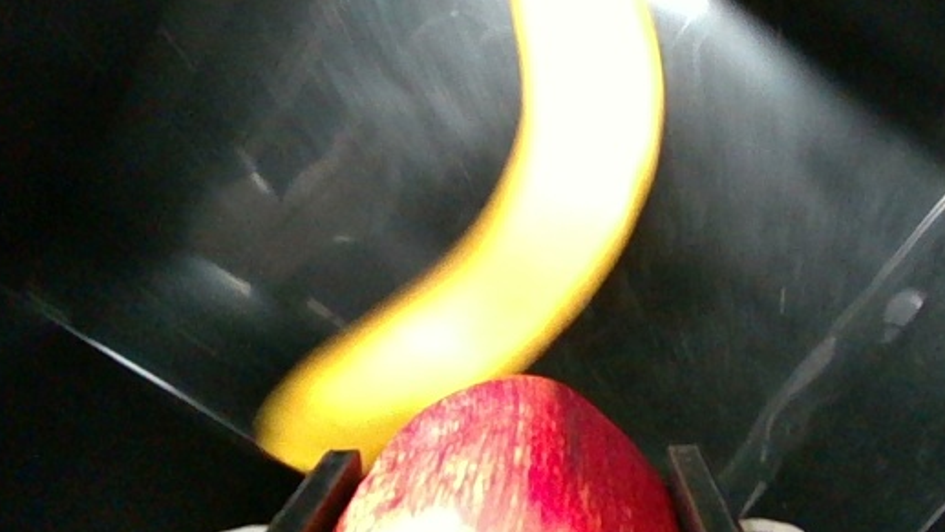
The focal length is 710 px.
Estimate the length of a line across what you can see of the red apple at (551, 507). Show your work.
True size ≈ 5.9 cm
Edges: (346, 507), (671, 507)
Size in the image = 671 - 346 = 325 px
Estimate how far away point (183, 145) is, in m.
0.228
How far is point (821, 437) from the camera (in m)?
0.242
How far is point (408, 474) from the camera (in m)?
0.121
